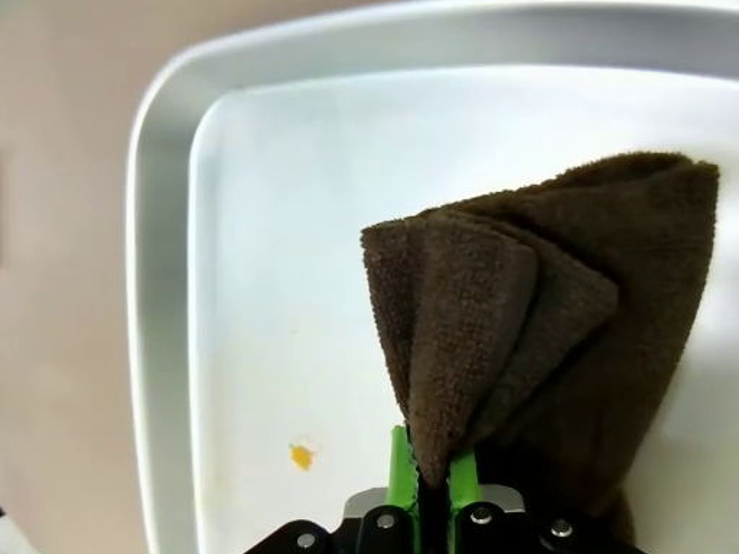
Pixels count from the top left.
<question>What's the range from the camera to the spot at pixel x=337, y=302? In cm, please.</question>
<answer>19.5 cm</answer>
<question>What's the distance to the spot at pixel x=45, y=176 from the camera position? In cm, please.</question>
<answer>32.0 cm</answer>
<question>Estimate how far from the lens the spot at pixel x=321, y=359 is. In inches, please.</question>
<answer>7.9 in</answer>
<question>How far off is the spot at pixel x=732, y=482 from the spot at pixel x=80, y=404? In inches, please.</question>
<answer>14.6 in</answer>
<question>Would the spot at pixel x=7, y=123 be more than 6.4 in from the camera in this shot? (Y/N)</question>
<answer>Y</answer>
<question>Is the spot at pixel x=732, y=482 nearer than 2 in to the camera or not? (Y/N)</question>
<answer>N</answer>
